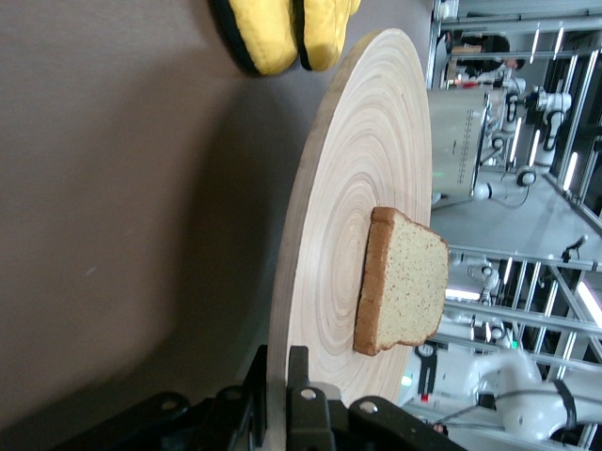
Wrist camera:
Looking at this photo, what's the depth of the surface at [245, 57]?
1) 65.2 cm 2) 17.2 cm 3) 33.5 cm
2
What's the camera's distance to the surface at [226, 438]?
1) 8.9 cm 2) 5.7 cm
1
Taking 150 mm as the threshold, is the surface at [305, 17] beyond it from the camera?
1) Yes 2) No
1
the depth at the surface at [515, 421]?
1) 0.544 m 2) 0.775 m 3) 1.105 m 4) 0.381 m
2
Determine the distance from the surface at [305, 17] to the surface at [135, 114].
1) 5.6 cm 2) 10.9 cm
2
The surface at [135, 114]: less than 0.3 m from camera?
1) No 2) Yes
2
